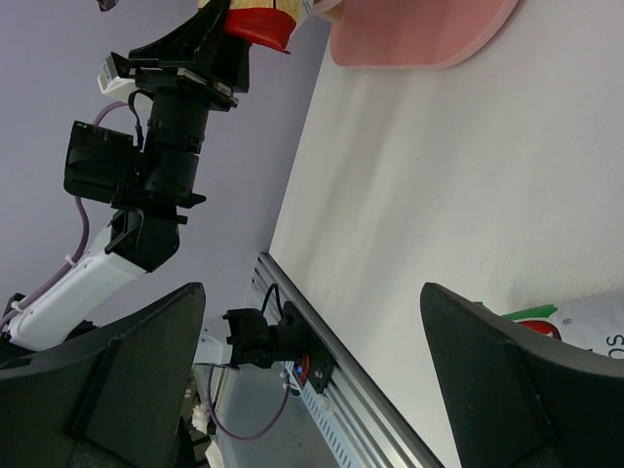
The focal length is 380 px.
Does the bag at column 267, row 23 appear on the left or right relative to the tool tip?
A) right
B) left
B
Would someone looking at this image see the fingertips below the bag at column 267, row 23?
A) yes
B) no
A
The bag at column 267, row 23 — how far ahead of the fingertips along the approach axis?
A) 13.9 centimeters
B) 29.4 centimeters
B
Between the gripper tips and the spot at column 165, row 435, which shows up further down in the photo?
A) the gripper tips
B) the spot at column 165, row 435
B
